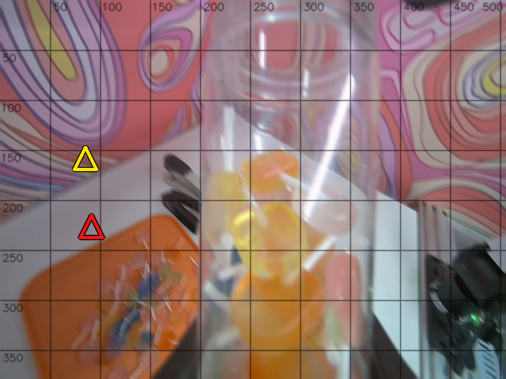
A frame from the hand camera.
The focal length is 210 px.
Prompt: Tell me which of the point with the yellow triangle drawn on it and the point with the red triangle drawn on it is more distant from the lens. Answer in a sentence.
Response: Of the point with the yellow triangle drawn on it and the point with the red triangle drawn on it, the more remote from the camera is the point with the yellow triangle drawn on it.

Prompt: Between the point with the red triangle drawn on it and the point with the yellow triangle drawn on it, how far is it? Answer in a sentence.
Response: From the point with the yellow triangle drawn on it to the point with the red triangle drawn on it it is 6.9 inches.

